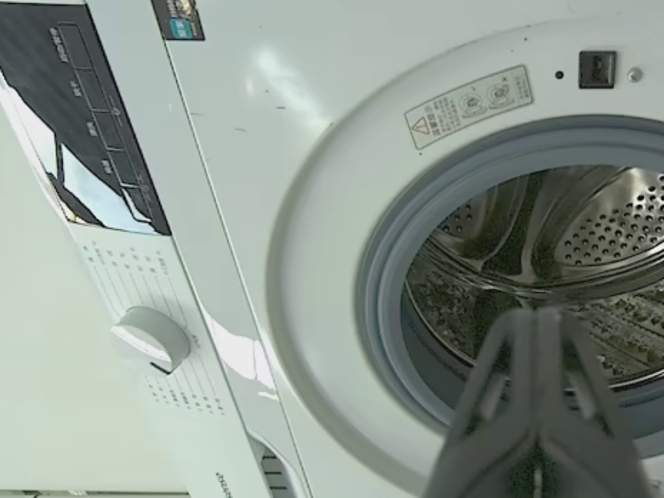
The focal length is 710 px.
Question: depth from camera for point 183,129
In cm, please.
Answer: The depth is 47.0 cm.

Question: please estimate depth for point 19,20
In cm, please.
Answer: Point 19,20 sits about 46.4 cm away.

Question: Estimate the distance from the camera to point 215,382. In cm, please.
Answer: The camera is 60.2 cm from point 215,382.

Question: please estimate depth for point 382,292
In cm, please.
Answer: Its depth is about 52.4 cm.

Question: Camera distance of point 418,205 in cm?
Answer: Roughly 47.8 cm from the viewpoint.

Question: Depth estimate for point 331,178, please. In cm, please.
Answer: I'd say 47.7 cm.

Question: Find the real distance, not the image one, between point 418,205 and point 183,129. In cm, please.
Answer: ~14.9 cm

Question: how far between point 19,20 and point 382,292
In cm, please.
Answer: Straight line: 26.9 cm.

